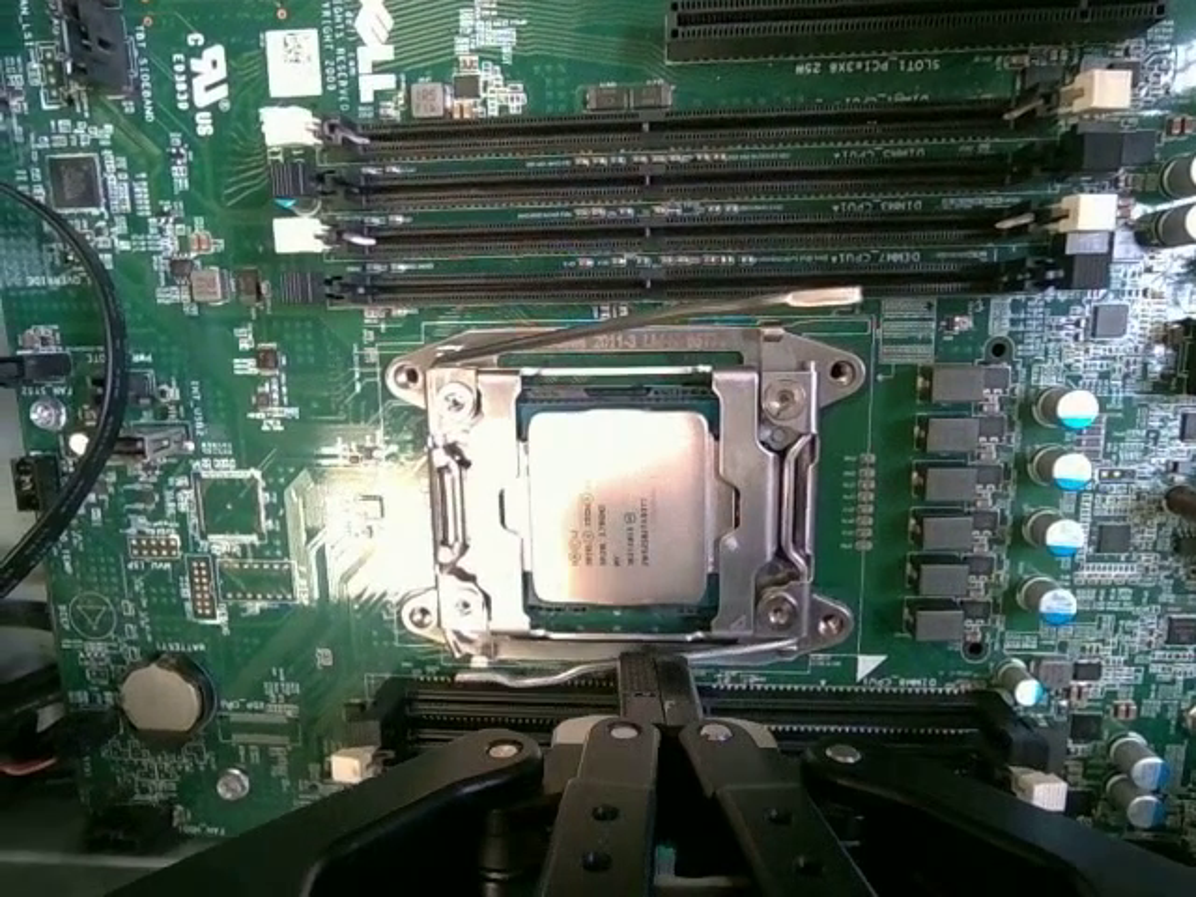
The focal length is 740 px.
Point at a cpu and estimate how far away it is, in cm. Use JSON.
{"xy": [617, 507], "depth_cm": 15.6}
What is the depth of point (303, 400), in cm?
16.6
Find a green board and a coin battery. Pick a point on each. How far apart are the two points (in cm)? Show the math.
Green board: at (243, 469), depth: about 17.1 cm
Coin battery: at (163, 696), depth: about 17.7 cm
Difference across the image: about 6.0 cm
Depth difference = 17.7 - 17.1 = 0.6 cm
Straight-line distance = sqrt(difference across the image^2 + depth difference^2) = sqrt(6.0^2 + 0.6^2) = 6.0 cm
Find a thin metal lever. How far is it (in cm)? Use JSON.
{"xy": [636, 318], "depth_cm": 14.5}
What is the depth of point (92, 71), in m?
0.149
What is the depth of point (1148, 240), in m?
0.145
